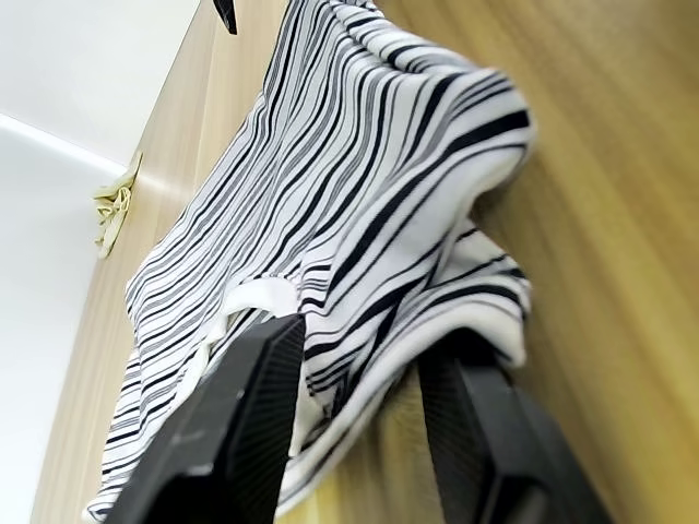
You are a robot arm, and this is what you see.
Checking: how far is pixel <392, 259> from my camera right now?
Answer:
The camera is 96mm from pixel <392, 259>.
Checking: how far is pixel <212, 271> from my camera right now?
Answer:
The camera is 230mm from pixel <212, 271>.
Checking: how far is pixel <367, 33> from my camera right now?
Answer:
The camera is 143mm from pixel <367, 33>.
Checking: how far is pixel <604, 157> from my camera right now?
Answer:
The camera is 81mm from pixel <604, 157>.
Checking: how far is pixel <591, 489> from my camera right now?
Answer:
The camera is 48mm from pixel <591, 489>.
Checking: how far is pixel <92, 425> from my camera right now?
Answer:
The camera is 366mm from pixel <92, 425>.
